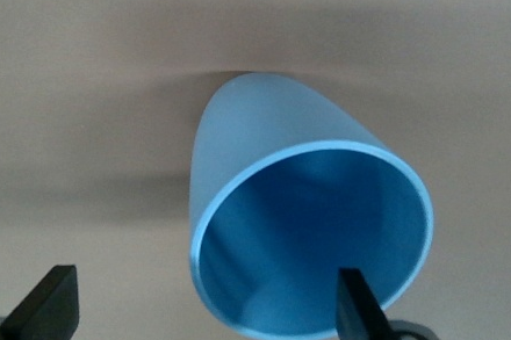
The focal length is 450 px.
For the fingers to point straight at the small matte blue tapered cup @ (301, 196), how much horizontal and vertical travel is needed?
Options: right 40 mm, up 15 mm | left 40 mm, up 15 mm
-> right 40 mm, up 15 mm
Is the small matte blue tapered cup @ (301, 196) beyond where the jaws end up after a 90 mm advance along their pointing direction?
Options: No | Yes
-> No
